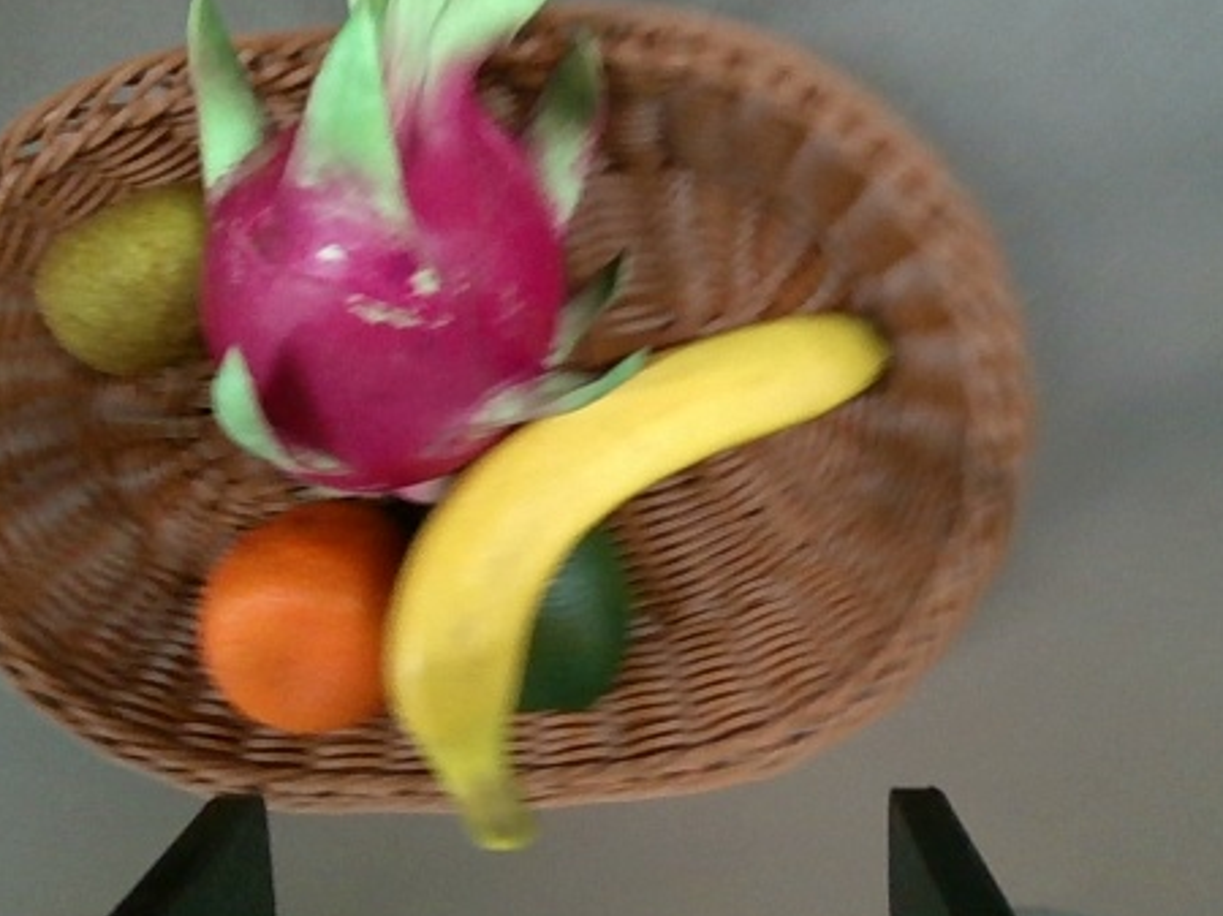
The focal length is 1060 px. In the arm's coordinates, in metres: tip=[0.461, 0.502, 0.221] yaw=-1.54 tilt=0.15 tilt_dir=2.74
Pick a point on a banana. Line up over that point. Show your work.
Banana: pixel (569, 485)
Where the gripper would land: (653, 436)
Gap right in the picture ≈ -0.019 m
Gap up in the picture ≈ 0.012 m, ignoring height (the point only appears below the landing spot because of the viewpoint)
Picture right, in the arm's axes = (cos(yaw), sin(yaw)) = (cos(-1.54), sin(-1.54)) = (0.031, -1.000)
Picture up, in the arm's axes = (-sin(yaw), cos(yaw)) = (1.000, 0.031)
Move = gap right × picture right + gap up × picture up = -0.019 × (0.031, -1.000) + 0.012 × (1.000, 0.031) = (0.011, 0.019) m
New position = tip + move = (0.461, 0.502) + (0.011, 0.019) = (0.472, 0.521) m
Length of the move = √(0.011² + 0.019²) = 0.022 m
Lined up before moving (within 0.02 m)? 0.022 ≥ 0.02, so no
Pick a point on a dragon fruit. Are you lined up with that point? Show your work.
Dragon fruit: pixel (387, 273)
Where the gripper would land: (653, 436)
Gap right in the picture ≈ -0.054 m
Gap up in the picture ≈ 0.073 m
Picture right, in the arm's axes = (cos(yaw), sin(yaw)) = (cos(-1.54), sin(-1.54)) = (0.031, -1.000)
Picture up, in the arm's axes = (-sin(yaw), cos(yaw)) = (1.000, 0.031)
Move = gap right × picture right + gap up × picture up = -0.054 × (0.031, -1.000) + 0.073 × (1.000, 0.031) = (0.071, 0.056) m
New position = tip + move = (0.461, 0.502) + (0.071, 0.056) = (0.532, 0.558) m
Length of the move = √(0.071² + 0.056²) = 0.090 m
Lined up (within 0.02 m)? 0.090 ≥ 0.02, so no
